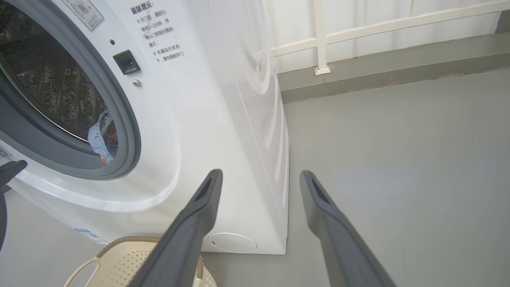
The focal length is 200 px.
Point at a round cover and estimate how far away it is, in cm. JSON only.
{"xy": [232, 242], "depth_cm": 38.5}
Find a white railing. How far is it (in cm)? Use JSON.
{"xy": [318, 39], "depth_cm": 75.5}
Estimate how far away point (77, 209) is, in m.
0.404
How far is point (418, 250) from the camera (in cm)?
34.8
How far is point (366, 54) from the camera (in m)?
0.828
